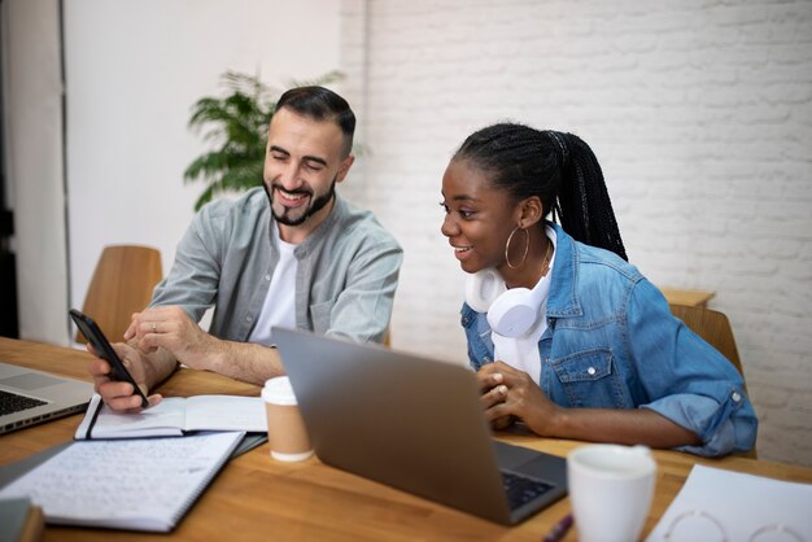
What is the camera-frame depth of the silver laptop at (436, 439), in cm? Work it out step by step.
Edges: (286, 374), (566, 468)
Physical size across the line of sight ≈ 36.9 cm
Size in the image = √((566 − 286)² + (468 − 374)²) = 295 px
Focal length ≈ 730 px
Distance = focal length × physical size / size in the image = 730 × 36.9 / 295 = 91.3 cm
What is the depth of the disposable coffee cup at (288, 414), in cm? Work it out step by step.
Edges: (268, 380), (295, 461)
Physical size across the line of sight ≈ 12.9 cm
Size in the image = √((295 − 268)² + (461 − 380)²) = 85 px
Distance = focal length × physical size / size in the image = 730 × 12.9 / 85 = 110.8 cm
